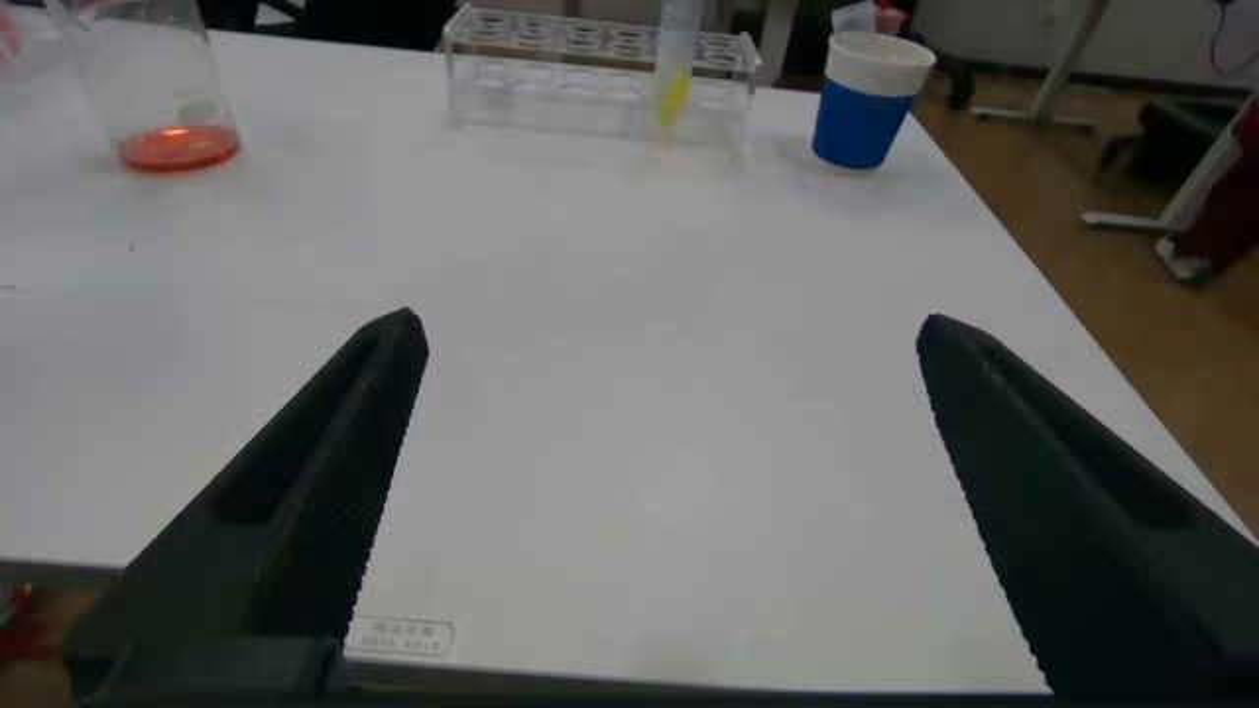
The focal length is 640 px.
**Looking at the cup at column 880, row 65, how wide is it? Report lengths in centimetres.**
6.2 cm

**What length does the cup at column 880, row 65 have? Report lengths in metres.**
0.100 m

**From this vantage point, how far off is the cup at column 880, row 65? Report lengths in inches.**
17.5 in

